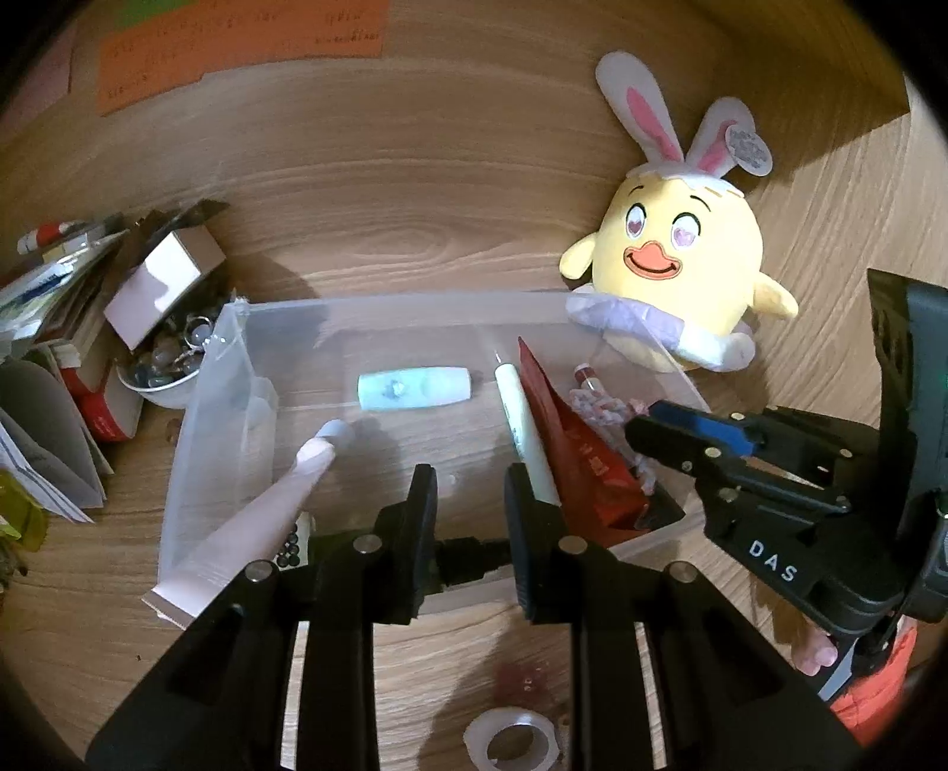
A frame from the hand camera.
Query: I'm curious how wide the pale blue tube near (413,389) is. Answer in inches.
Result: Around 1.0 inches, I'd say.
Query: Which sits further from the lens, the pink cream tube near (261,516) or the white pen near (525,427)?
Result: I think the white pen.
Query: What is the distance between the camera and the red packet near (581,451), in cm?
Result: 16.9 centimetres or so.
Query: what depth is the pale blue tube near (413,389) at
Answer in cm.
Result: Depth: 22.6 centimetres.
